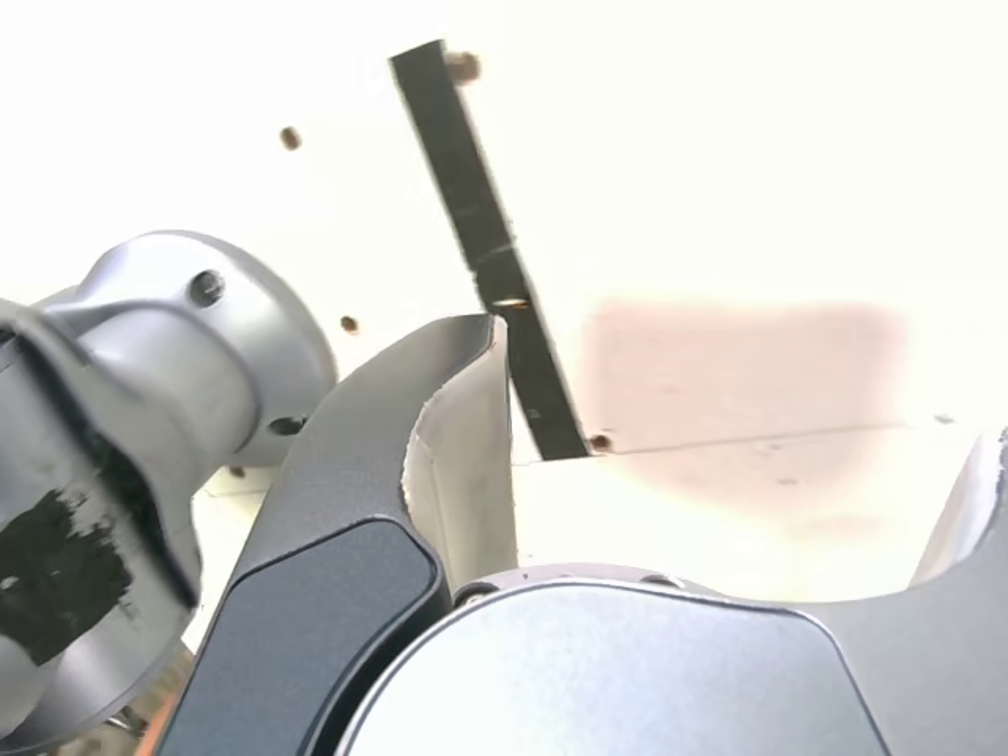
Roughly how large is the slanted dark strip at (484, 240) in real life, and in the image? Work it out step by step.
True size ≈ 14.8 cm
Opposite edges: (414, 50), (565, 457)
Size in the image = √((565 − 414)² + (457 − 50)²) = 434 px
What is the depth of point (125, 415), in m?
0.180
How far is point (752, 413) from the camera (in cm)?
20.9
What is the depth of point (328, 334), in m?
0.233
